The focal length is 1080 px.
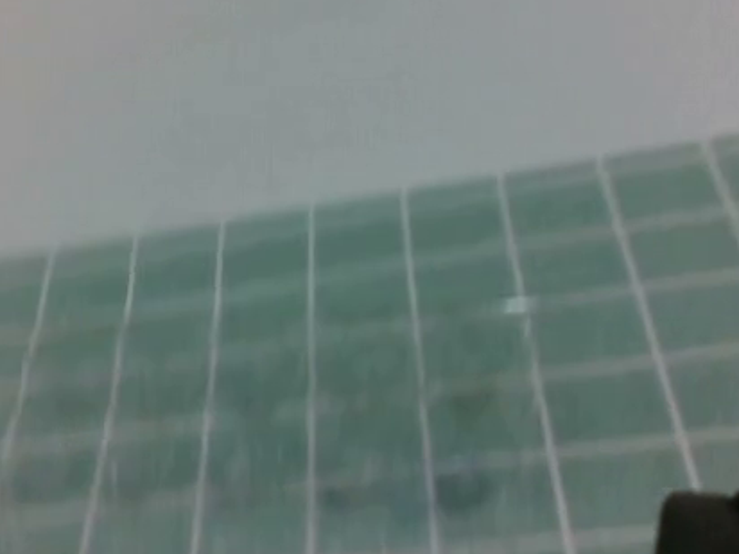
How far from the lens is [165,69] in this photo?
21.09 inches

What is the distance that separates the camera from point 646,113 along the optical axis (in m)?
0.555

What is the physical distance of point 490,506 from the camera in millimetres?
432

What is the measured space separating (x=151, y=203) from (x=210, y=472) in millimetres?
185

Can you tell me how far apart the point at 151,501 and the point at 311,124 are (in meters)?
0.210

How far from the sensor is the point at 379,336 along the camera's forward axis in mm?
510

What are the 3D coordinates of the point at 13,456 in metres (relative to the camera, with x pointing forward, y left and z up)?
(0.499, 0.167, -0.084)

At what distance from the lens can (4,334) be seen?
1.755 feet

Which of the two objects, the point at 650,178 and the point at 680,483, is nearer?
the point at 680,483

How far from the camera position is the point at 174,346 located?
1.740ft

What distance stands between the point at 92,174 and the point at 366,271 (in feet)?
0.536

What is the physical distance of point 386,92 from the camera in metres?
0.546

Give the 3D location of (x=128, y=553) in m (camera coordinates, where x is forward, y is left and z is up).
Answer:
(0.452, 0.102, -0.117)

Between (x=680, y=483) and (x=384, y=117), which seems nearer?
(x=680, y=483)

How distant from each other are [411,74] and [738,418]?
8.77 inches

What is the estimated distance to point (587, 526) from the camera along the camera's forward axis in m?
0.416

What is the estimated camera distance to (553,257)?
523 mm

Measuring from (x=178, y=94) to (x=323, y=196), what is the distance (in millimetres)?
98

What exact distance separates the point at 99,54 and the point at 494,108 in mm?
200

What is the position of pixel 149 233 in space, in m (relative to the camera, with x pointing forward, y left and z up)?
(0.588, 0.121, 0.024)

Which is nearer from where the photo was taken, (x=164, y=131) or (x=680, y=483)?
(x=680, y=483)
